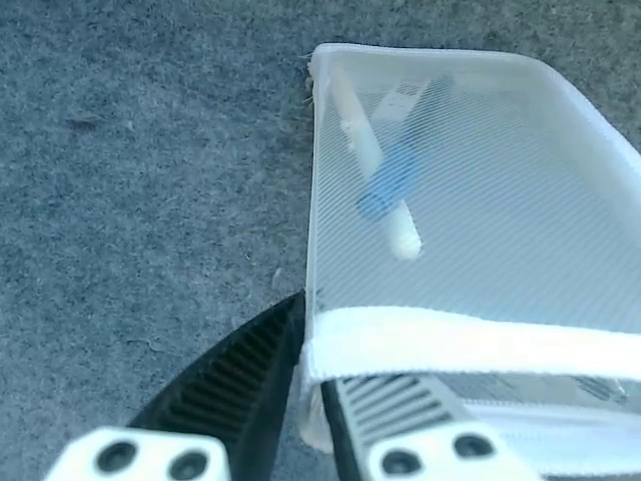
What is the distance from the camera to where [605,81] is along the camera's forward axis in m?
0.257

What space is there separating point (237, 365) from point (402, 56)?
20.9 cm

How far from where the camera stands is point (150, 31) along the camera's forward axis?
0.260m

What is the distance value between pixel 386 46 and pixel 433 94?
0.040 metres

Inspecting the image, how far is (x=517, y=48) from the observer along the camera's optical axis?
256 mm

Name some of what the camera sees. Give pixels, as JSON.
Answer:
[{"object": "blue pen", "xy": [393, 178]}, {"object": "white pen", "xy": [374, 159]}, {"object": "pouch", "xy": [481, 181]}]

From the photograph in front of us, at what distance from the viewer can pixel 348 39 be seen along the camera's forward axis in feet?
0.848

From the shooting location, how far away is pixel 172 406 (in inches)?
3.53

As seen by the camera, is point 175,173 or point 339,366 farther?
point 175,173

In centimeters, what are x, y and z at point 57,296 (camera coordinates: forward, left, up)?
(27.8, 15.9, -3.4)

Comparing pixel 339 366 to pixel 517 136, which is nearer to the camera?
pixel 339 366

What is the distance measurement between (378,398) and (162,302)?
0.707 ft

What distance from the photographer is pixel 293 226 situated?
270 mm

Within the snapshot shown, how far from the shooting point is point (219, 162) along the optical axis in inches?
10.51

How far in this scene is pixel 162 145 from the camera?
0.267 meters

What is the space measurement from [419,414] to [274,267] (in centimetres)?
19.5

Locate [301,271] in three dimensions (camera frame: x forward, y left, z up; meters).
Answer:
(0.273, 0.010, -0.019)
